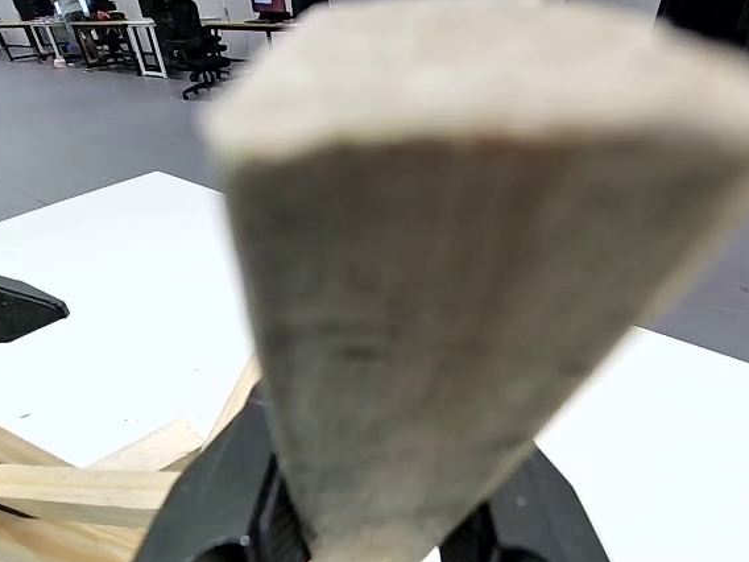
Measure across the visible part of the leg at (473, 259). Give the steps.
Real size ≈ 4.6 cm
Endpoints: (259, 57), (593, 372)
Size in pixels = sqrt((593 - 259)^2 + (372 - 57)^2) = 459 px
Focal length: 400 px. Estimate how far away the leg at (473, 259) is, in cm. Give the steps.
Distance = focal length * real size / size in pixels = 400 * 4.6 / 459 = 4.0 cm
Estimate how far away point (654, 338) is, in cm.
37.6
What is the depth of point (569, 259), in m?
0.034
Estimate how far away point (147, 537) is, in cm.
5.3
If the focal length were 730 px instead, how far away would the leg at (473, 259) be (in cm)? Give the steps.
Distance = focal length * real size / size in pixels = 730 * 4.6 / 459 = 7.3 cm
